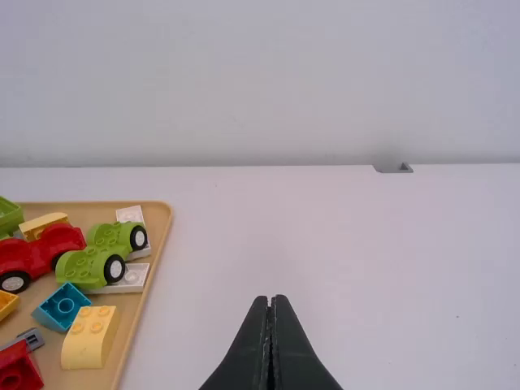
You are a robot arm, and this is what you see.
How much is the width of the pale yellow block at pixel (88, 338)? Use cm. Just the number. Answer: 3.7
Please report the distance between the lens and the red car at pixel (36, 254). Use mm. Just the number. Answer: 340
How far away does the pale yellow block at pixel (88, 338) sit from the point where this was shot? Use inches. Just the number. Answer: 10.3
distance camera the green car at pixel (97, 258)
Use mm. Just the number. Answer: 308
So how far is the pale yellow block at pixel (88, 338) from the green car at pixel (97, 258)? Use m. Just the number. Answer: 0.076
